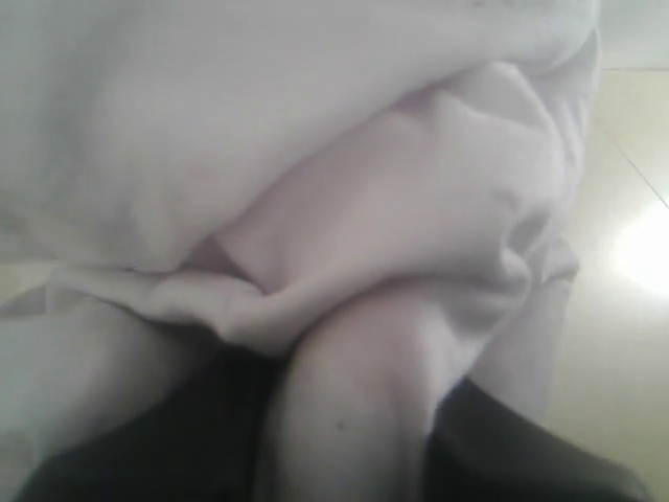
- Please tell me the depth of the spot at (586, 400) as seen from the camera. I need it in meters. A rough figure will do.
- ~0.43 meters
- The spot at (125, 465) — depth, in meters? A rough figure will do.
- ~0.05 meters
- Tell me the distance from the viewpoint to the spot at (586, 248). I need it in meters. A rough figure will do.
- ~0.56 meters
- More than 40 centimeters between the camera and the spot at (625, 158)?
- yes
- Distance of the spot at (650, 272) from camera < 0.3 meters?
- no
